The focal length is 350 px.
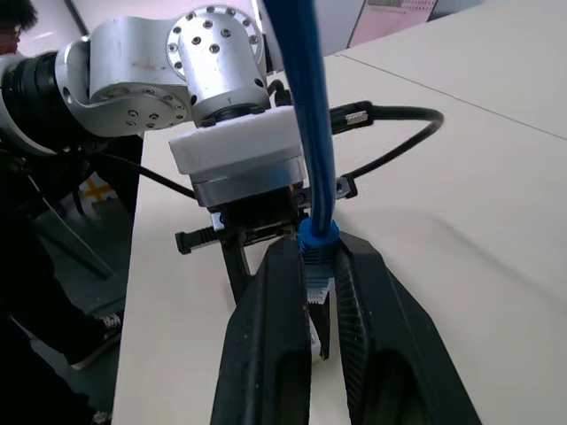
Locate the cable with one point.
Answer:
(312, 133)

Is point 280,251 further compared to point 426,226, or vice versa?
point 426,226

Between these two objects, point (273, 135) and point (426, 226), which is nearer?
point (273, 135)

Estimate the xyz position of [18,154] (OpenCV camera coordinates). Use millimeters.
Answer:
(-184, -41, 247)

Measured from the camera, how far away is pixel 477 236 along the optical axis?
235 millimetres

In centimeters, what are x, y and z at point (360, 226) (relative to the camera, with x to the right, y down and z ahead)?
(6.4, 1.1, 26.8)

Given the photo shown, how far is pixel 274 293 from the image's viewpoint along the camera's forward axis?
68 millimetres

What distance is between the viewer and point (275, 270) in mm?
73

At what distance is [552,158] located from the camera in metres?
0.280

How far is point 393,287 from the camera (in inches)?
2.73

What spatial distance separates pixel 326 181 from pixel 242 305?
0.100ft

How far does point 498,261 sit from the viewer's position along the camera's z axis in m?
0.215

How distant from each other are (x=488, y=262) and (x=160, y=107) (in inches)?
8.91

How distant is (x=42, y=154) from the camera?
0.243 meters

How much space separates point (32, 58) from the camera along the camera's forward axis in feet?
0.725

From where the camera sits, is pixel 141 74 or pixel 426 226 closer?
pixel 141 74

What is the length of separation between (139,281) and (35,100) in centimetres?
14.5

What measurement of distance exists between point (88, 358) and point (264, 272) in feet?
3.782
